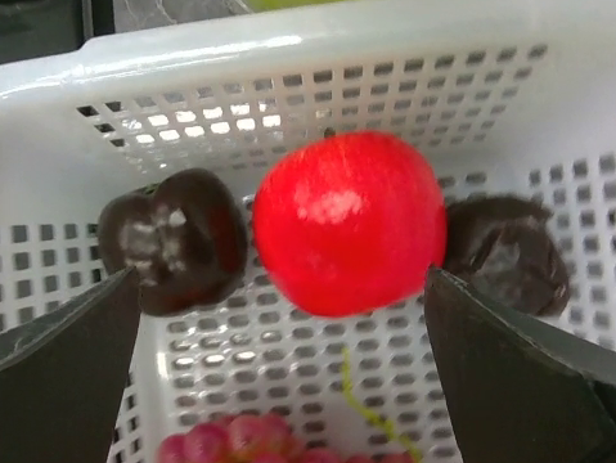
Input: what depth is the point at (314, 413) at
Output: 10 inches
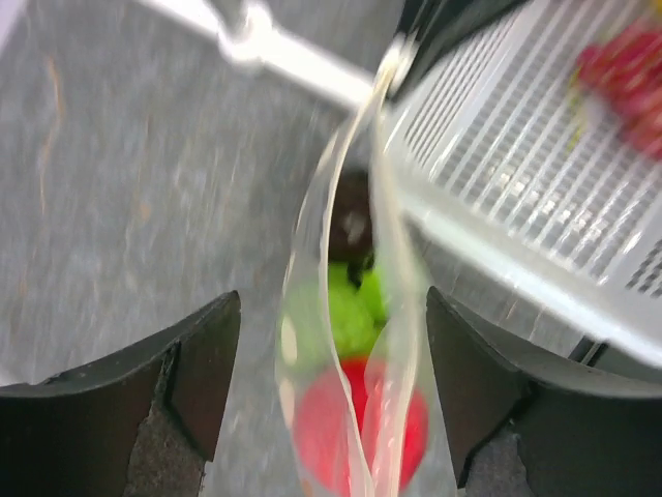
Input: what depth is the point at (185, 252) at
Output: 17 inches
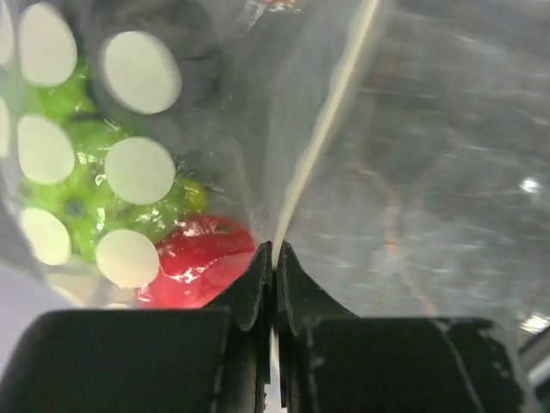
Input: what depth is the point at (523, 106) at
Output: 7 inches
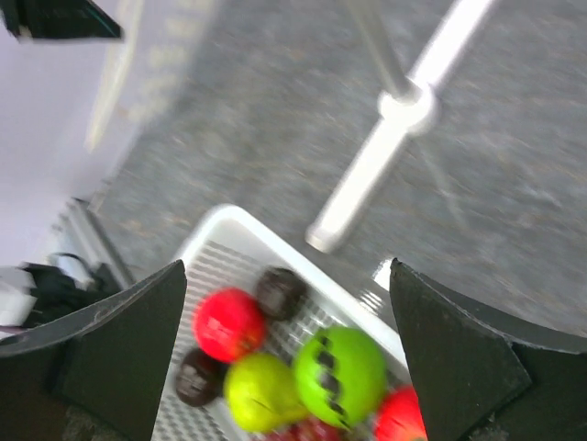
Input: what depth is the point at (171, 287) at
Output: 5 inches
